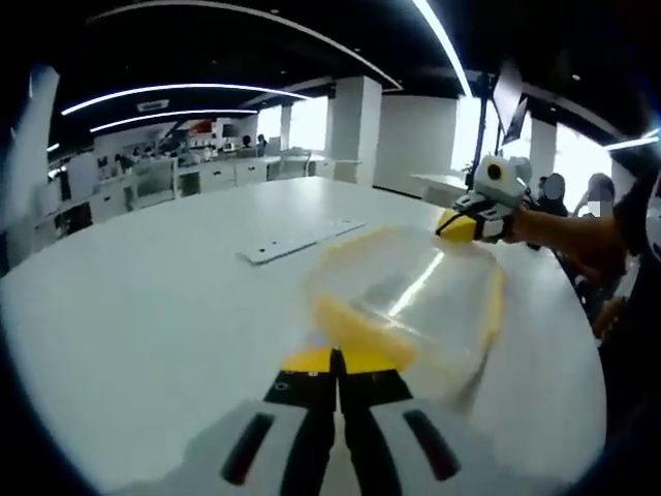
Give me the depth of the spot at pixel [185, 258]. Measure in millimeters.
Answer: I'd estimate 293mm.
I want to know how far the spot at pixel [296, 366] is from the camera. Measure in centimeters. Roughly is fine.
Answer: 9cm or so.
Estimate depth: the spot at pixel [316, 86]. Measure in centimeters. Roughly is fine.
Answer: Looks like 449cm.
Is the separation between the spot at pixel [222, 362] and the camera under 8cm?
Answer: no
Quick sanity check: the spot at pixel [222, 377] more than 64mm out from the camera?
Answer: yes
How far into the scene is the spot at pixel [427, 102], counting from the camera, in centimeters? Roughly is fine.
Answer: Roughly 393cm.
